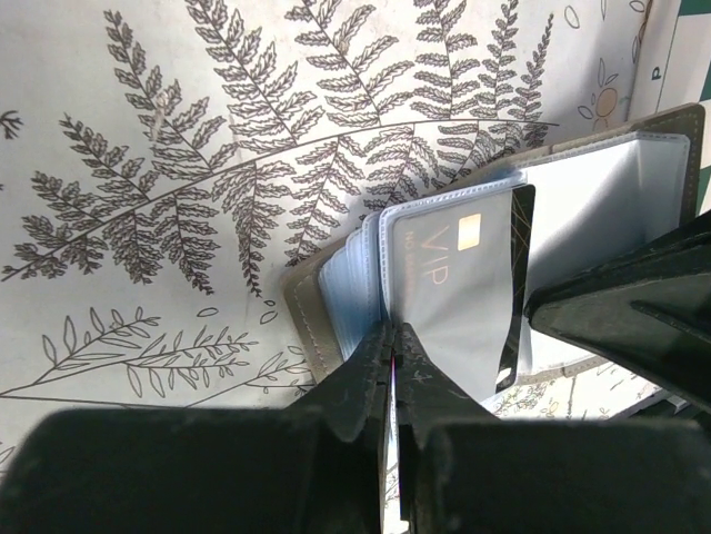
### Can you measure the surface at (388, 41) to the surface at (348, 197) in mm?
41 mm

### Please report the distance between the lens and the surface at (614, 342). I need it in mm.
165 mm

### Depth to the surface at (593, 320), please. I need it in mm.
162 mm

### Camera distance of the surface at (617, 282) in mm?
153 mm

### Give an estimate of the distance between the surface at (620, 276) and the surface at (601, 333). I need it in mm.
23 mm

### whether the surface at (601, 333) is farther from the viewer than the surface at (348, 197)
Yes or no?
yes

